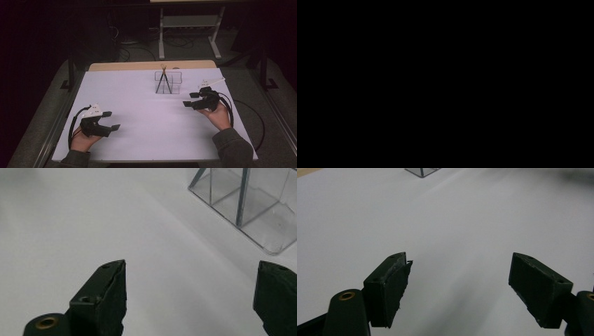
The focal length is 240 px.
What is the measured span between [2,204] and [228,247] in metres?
0.30

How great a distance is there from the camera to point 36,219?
0.30 meters

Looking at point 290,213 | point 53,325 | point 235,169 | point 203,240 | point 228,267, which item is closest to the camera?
point 53,325

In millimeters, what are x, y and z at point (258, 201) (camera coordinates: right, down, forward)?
(86, -40, 178)

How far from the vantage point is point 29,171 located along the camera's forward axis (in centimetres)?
36.1

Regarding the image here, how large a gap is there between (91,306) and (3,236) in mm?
272

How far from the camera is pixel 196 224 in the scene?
0.24 metres

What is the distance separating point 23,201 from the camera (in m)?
0.32

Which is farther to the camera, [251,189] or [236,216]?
[236,216]

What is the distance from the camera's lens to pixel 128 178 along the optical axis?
0.997 feet

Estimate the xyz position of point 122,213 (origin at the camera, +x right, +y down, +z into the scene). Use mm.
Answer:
(-28, -44, 269)

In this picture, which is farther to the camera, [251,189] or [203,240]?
[203,240]

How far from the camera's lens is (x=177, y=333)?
180mm

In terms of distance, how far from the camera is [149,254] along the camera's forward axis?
9.00 inches

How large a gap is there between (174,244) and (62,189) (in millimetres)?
181

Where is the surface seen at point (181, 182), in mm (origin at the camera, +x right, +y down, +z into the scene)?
(40, -82, 278)

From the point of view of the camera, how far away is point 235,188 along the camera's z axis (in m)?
0.19

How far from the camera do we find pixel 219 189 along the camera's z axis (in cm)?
21.6

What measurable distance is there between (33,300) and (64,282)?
0.03 m

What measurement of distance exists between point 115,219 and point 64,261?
7.0cm

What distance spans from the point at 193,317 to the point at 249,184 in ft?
0.37

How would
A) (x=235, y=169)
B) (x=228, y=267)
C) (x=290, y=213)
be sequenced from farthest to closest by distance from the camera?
(x=228, y=267) → (x=235, y=169) → (x=290, y=213)

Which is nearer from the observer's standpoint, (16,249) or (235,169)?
(235,169)
